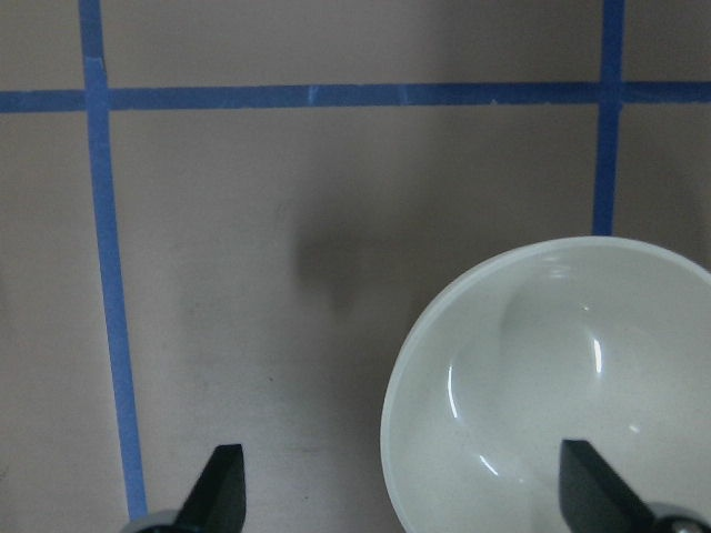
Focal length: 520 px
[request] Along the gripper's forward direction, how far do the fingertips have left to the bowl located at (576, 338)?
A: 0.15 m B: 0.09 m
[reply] B
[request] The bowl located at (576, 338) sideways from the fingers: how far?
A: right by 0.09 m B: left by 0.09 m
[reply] A
